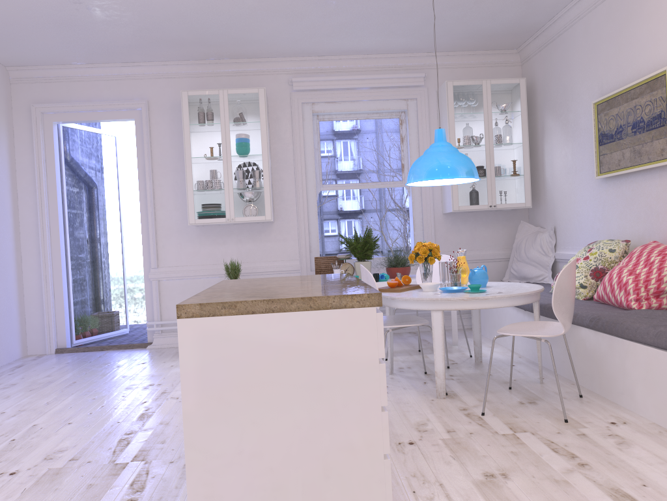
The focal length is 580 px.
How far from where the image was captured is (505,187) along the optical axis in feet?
19.1

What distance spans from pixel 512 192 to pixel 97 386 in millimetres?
4204

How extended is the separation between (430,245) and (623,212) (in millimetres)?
1567

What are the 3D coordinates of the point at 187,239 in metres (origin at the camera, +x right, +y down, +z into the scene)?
(-1.53, -0.11, 6.03)

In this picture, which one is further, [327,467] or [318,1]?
[318,1]

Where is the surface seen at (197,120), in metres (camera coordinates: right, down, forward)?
(-1.32, -1.27, 5.62)

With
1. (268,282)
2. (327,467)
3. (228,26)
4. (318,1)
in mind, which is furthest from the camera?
(228,26)

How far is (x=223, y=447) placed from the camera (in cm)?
183

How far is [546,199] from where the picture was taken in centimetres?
580

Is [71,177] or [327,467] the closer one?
[327,467]

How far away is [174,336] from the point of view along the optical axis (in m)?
6.02

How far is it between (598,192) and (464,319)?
6.70ft

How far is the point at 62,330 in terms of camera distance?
6.01 meters

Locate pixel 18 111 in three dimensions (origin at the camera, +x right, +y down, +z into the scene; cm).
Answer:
(-322, -142, 590)

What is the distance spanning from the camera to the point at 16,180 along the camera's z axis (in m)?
5.91

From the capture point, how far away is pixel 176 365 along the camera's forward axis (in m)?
5.03

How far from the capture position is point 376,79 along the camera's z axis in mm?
6039

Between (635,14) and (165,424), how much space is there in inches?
167

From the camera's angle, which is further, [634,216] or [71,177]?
[71,177]

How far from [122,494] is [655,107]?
12.9 feet

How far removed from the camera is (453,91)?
5.78m

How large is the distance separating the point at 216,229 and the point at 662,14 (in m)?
4.28

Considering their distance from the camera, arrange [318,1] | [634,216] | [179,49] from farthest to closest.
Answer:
[179,49] → [318,1] → [634,216]
